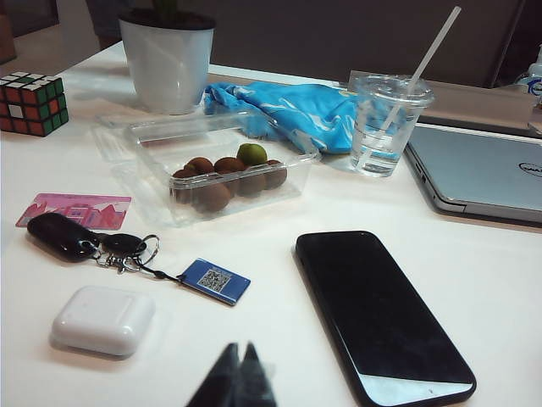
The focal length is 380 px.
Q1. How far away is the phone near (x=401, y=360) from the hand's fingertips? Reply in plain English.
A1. The phone near (x=401, y=360) sits 7.6 inches from the gripper's fingertips.

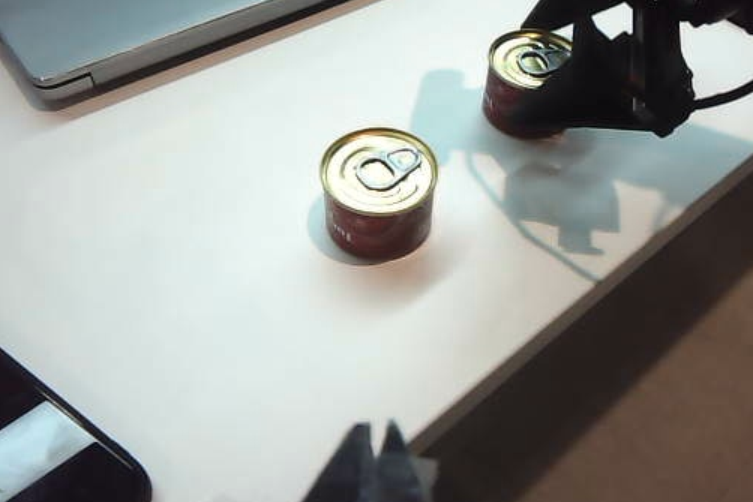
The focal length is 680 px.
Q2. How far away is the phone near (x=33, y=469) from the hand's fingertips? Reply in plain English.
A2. The phone near (x=33, y=469) sits 8.1 inches from the gripper's fingertips.

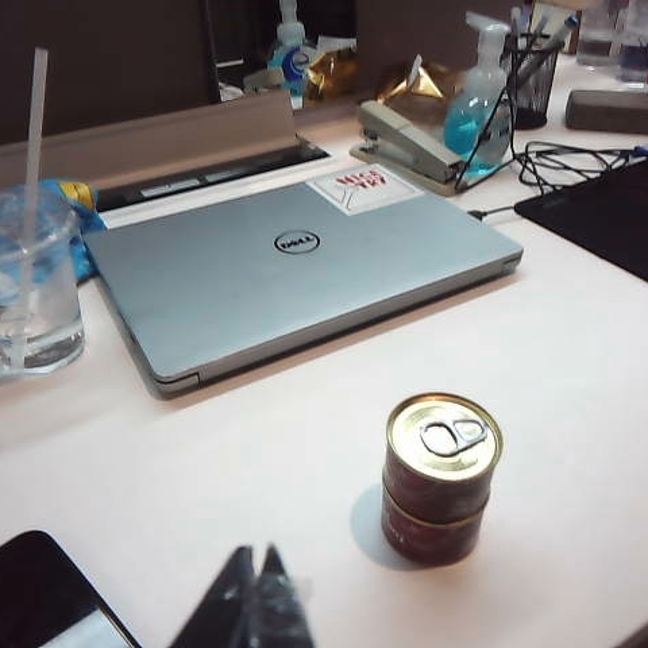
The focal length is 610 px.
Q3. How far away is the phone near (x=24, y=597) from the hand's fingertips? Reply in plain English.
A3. The phone near (x=24, y=597) sits 10.1 inches from the gripper's fingertips.

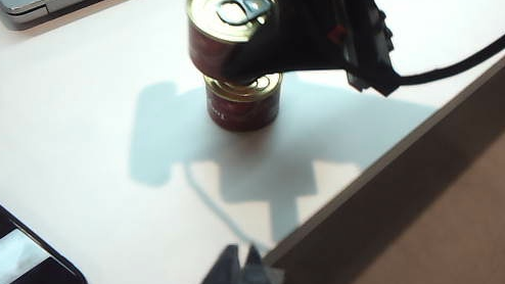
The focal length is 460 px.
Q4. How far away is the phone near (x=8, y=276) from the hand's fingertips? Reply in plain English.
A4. The phone near (x=8, y=276) sits 8.1 inches from the gripper's fingertips.

